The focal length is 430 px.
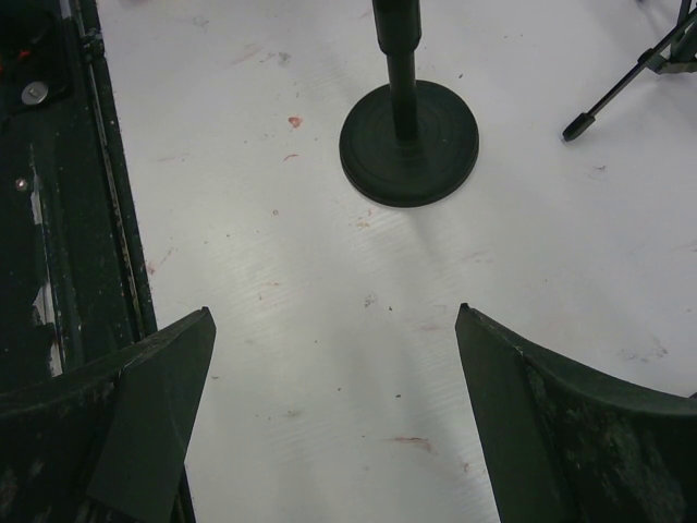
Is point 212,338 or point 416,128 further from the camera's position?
point 416,128

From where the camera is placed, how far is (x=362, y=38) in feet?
1.275

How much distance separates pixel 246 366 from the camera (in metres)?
0.311

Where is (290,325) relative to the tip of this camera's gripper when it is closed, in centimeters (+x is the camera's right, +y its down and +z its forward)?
(-3.9, 2.6, 16.7)

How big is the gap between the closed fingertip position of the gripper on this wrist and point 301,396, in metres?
0.169

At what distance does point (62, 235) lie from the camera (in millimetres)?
374

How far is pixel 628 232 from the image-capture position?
0.297 meters

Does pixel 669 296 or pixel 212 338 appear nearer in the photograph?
pixel 212 338

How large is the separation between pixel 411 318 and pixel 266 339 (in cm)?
10.7

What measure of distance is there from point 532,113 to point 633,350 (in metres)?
0.190

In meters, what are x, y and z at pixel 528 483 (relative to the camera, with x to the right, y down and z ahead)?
(0.038, 0.047, 0.091)

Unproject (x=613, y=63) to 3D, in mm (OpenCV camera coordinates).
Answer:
(211, -161, 340)

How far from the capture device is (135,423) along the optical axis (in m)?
0.096

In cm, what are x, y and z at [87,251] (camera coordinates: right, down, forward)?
(-22.8, -1.1, 36.5)

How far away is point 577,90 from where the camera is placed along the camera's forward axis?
0.337 m

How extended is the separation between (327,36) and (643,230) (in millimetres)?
311

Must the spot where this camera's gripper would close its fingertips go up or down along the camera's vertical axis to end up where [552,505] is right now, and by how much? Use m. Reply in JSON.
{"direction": "down", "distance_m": 0.026}

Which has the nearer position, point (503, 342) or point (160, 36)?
point (503, 342)

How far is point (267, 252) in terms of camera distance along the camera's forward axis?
33.7cm

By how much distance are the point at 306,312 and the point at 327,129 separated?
0.158 m

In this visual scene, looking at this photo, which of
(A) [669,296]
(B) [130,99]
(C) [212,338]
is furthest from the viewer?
(B) [130,99]

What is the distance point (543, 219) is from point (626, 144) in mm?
88

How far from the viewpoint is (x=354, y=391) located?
29.4 cm

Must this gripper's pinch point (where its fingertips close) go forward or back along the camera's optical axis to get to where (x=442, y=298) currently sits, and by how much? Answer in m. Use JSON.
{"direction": "forward", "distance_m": 0.155}

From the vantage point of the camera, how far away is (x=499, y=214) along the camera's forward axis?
317 mm

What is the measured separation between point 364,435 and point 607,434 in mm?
240

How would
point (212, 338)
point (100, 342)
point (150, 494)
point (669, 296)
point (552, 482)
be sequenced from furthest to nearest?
point (100, 342)
point (669, 296)
point (212, 338)
point (150, 494)
point (552, 482)
